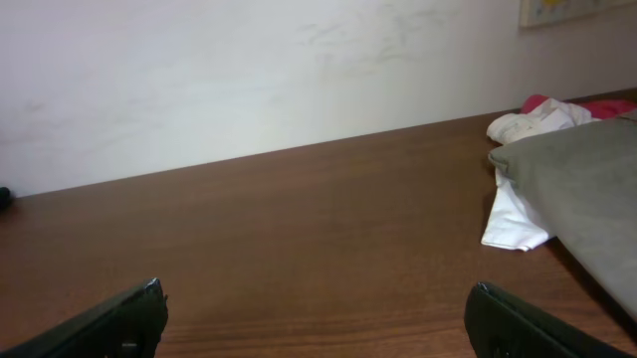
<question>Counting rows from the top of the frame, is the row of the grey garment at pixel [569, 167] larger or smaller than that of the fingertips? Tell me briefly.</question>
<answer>The row number is smaller for the grey garment at pixel [569, 167].</answer>
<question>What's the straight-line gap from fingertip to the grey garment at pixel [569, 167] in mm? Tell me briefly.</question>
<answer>I estimate 384 mm.</answer>
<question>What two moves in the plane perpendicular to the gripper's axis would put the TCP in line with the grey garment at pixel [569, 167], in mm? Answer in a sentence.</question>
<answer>It's 279 mm to the right and 65 mm down in the gripper's frame.</answer>
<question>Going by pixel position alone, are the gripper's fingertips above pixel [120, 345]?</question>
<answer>Yes.</answer>
